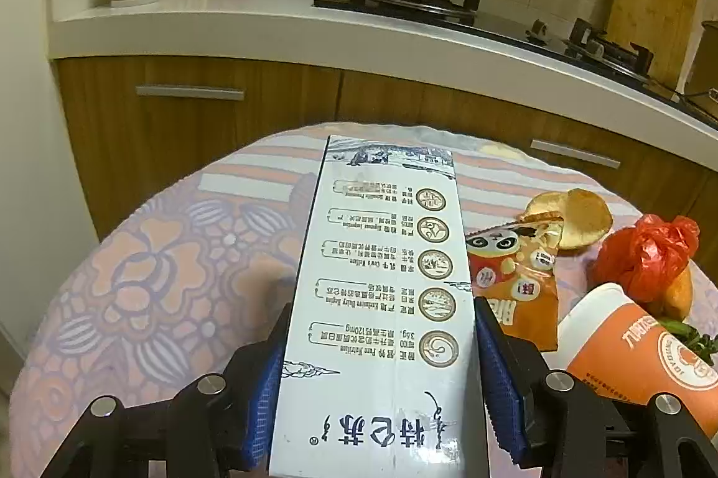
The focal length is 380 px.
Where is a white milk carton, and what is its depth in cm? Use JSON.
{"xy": [379, 399], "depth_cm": 8.6}
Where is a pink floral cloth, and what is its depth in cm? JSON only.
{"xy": [192, 279], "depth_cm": 20.0}
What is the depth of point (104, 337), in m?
0.15
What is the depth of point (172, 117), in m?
0.40
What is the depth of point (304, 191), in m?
0.28
